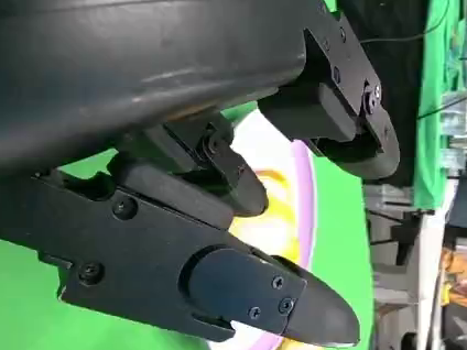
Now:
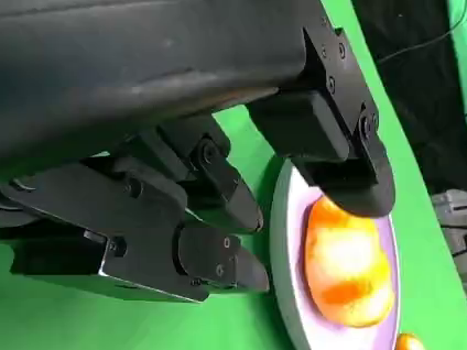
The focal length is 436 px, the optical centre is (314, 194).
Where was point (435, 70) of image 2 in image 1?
[401, 68]
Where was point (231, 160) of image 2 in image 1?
hidden
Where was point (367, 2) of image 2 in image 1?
out of view
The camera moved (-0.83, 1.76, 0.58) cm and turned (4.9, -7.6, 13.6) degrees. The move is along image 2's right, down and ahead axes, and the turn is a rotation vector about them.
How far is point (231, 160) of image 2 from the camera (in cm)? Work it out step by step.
Same point in image 1: hidden, so can't triangulate
Depth ≈ 25.5 cm
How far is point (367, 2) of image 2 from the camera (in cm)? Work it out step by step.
Same point in image 1: out of view, so can't triangulate
Depth ≈ 86.8 cm
